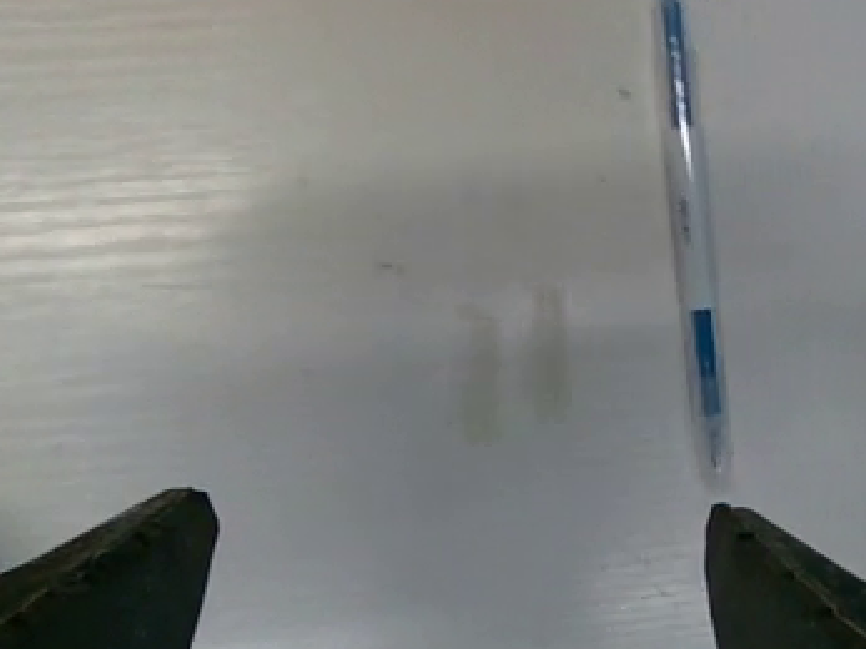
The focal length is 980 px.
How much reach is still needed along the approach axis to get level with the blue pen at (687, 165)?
5.4 inches

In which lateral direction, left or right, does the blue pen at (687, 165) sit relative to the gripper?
right

